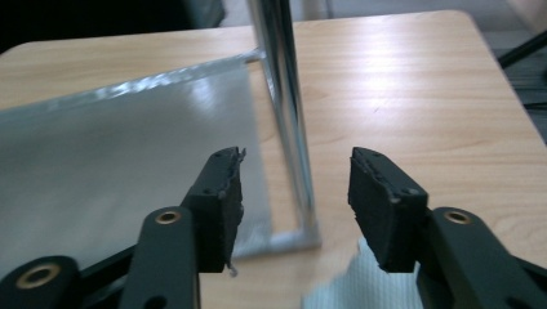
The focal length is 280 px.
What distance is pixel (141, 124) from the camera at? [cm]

About 31.4 centimeters

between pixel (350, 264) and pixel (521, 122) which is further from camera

Pixel (521, 122)

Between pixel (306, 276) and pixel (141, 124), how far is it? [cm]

About 24.4 centimeters

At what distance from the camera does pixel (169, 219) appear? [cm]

About 6.9 centimeters

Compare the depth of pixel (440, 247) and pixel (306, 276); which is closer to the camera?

Pixel (440, 247)

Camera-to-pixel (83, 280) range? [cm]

About 5.7 centimeters

